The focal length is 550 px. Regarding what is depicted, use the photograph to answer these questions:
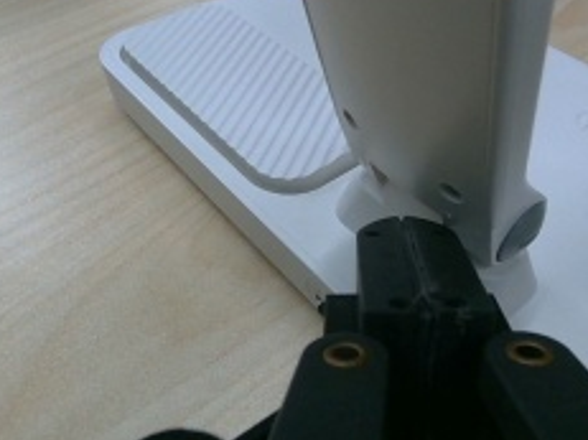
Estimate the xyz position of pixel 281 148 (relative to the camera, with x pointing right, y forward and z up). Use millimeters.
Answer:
(-3, 142, 18)

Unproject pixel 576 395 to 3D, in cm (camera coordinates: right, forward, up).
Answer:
(3.1, 5.8, -2.0)

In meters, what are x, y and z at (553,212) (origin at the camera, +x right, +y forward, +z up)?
(0.064, 0.129, 0.002)

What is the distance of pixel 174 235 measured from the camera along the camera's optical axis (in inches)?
6.05

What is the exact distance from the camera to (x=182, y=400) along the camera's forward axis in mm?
123

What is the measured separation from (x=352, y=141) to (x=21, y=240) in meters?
0.11

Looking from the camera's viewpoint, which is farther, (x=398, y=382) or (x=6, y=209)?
(x=6, y=209)

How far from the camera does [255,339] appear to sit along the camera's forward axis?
5.16 inches

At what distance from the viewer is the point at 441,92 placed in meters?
0.06

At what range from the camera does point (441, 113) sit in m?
0.07

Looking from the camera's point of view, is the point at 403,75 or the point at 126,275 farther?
the point at 126,275

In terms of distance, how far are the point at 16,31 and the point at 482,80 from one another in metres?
0.22

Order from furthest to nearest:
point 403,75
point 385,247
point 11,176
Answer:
point 11,176 → point 385,247 → point 403,75

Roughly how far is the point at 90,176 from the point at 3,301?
0.04 meters

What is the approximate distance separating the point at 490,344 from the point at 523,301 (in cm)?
4.8

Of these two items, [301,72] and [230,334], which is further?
[301,72]

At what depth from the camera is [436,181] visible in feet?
0.26

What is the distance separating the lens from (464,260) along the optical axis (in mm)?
82

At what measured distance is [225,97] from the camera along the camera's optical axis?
15.6 centimetres

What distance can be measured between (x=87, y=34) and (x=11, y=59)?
2.8cm

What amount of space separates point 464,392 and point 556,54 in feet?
0.47

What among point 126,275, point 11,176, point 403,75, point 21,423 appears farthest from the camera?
point 11,176

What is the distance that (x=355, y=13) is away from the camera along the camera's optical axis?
0.212 ft
